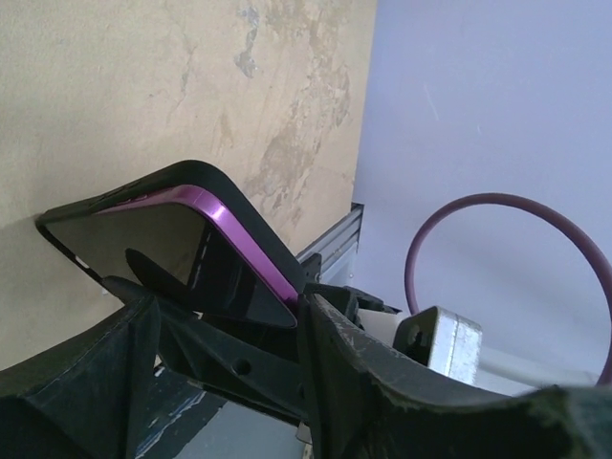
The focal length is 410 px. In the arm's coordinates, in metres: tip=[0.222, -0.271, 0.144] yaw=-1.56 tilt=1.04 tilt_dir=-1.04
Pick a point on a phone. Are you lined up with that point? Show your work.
Phone: at (174, 234)
Going straight down, the gripper lands at: (16, 223)
Error right in the picture ≈ -0.001 m
Error up in the picture ≈ 0.022 m, ignoring height (the point only appears below the landing spot because of the viewpoint)
Picture right, in the arm's axes = (cos(yaw), sin(yaw)) = (cos(-1.56), sin(-1.56)) = (0.011, -1.000)
Picture up, in the arm's axes = (-sin(yaw), cos(yaw)) = (1.000, 0.011)
Move = error right · picture right + error up · picture up = -0.001 · (0.011, -1.000) + 0.022 · (1.000, 0.011) = (0.022, 0.001) m
Target = tip + move = (0.222, -0.271) + (0.022, 0.001) = (0.244, -0.270) m
Length of the move = √(0.022² + 0.001²) = 0.022 m
Lined up (within 0.02 m)? 0.022 ≥ 0.02, so no
